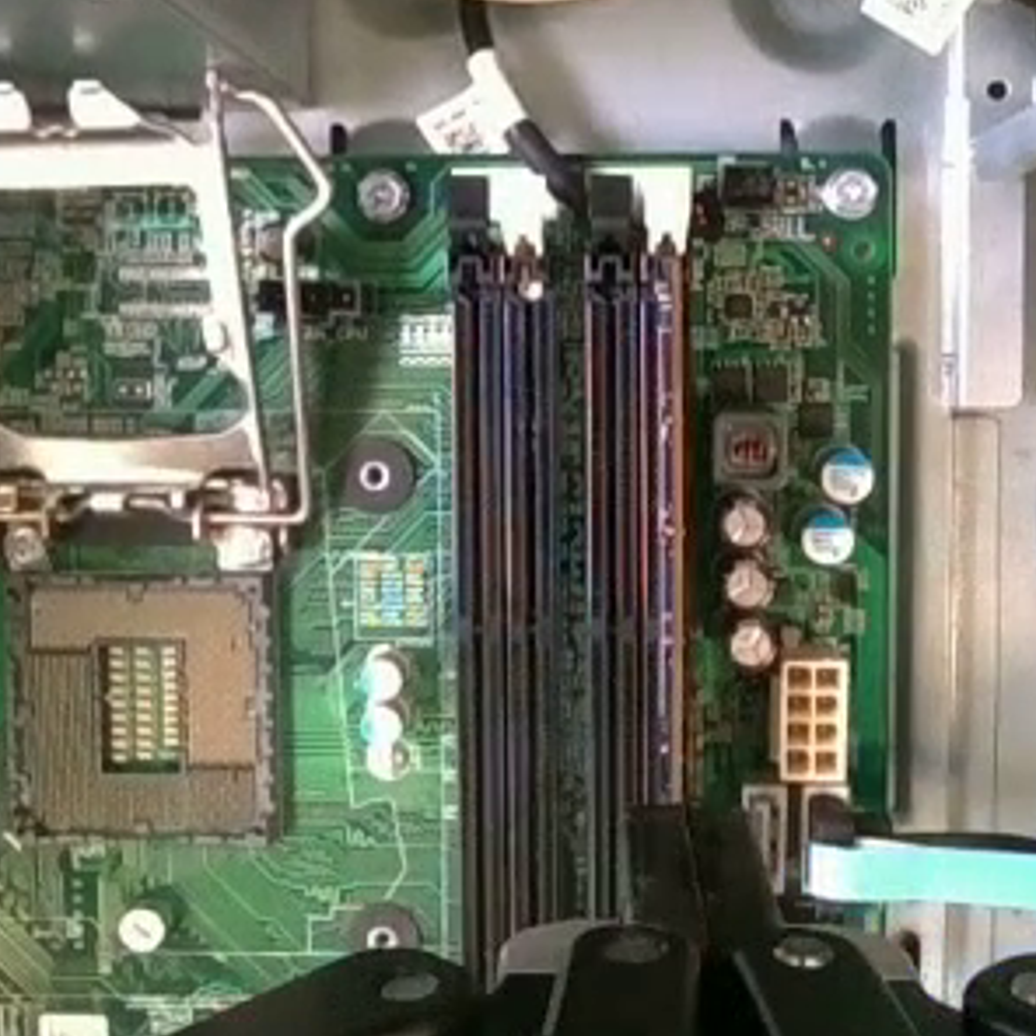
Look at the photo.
Operator: If you scanned the image starting at its right edge, which would you reach last, the empty processor socket at (134, 701) or the ram at (635, 547)?
Robot: the empty processor socket
Operator: With zero at the image's left edge, would a horizontal ruler reading at the empty processor socket at (134, 701) exceed one at the ram at (635, 547)?
Robot: no
